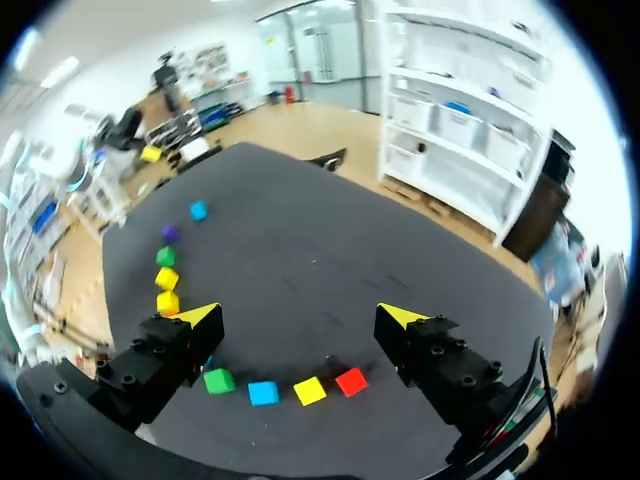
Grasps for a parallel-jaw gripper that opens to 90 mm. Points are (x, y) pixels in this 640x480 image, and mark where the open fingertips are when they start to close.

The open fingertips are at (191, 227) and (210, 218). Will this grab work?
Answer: No

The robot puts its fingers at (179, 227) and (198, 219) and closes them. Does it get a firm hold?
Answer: No

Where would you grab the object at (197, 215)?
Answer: [[190, 217], [209, 209]]

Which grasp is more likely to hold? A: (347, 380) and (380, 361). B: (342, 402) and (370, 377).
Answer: B

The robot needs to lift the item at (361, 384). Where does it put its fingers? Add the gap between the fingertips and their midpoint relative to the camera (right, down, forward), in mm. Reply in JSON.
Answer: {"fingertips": [[332, 391], [367, 372]], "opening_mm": 52, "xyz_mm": [56, 194, 220]}

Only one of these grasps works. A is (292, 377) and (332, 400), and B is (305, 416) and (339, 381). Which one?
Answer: A

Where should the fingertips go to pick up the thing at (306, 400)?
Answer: [[293, 398], [329, 382]]

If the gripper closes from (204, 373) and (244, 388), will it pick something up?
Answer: Yes

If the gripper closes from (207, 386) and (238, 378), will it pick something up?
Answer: Yes

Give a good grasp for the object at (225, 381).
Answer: [[216, 364], [230, 401]]

